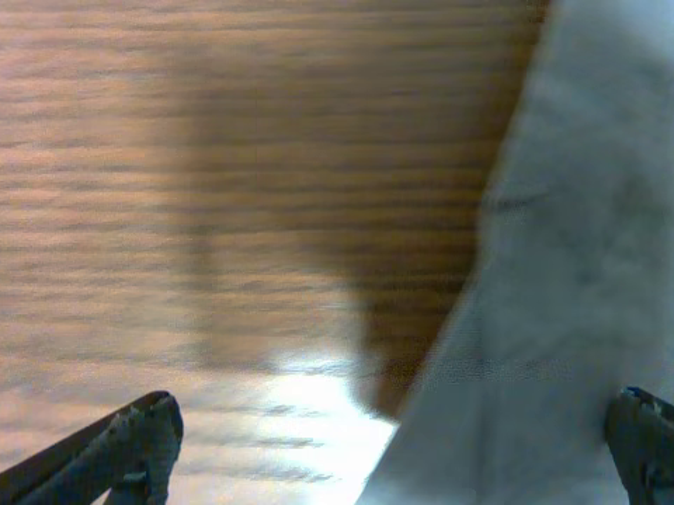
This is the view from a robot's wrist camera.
What move in the plane at right angles to the fingers makes the tool tip face the grey cloth at [655, 285] head-on? Tell me briefly.
Correction is 74 mm to the right and 8 mm up.
How much distance separates the camera from the grey cloth at [655, 285]? Tell me briefly.
It's roughly 128 mm from the lens.
